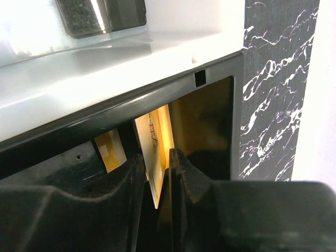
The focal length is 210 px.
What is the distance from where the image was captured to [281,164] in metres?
0.44

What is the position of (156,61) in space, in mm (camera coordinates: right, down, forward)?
(-4, -25, 78)

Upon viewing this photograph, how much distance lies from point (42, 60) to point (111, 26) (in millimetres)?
52

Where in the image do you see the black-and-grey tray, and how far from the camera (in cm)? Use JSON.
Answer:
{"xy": [131, 100], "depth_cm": 7.7}

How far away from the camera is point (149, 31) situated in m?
0.15

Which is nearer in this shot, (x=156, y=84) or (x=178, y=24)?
(x=156, y=84)

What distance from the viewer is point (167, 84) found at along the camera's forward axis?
3.34 inches

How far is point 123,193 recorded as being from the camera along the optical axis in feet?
0.26

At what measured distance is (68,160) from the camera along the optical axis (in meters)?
0.15

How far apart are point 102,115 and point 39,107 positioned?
0.02 metres

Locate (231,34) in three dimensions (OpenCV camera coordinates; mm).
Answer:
(31, -46, 101)

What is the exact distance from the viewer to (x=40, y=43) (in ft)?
0.38

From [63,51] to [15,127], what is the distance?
83 mm

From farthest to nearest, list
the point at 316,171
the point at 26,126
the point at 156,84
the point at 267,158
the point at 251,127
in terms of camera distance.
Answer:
1. the point at 316,171
2. the point at 267,158
3. the point at 251,127
4. the point at 156,84
5. the point at 26,126

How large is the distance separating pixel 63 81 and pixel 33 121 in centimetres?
1.5

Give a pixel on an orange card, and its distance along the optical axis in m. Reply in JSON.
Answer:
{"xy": [152, 142], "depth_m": 0.146}

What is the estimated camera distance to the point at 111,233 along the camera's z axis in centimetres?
6.3

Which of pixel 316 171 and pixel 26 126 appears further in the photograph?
pixel 316 171

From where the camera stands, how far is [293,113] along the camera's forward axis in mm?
392
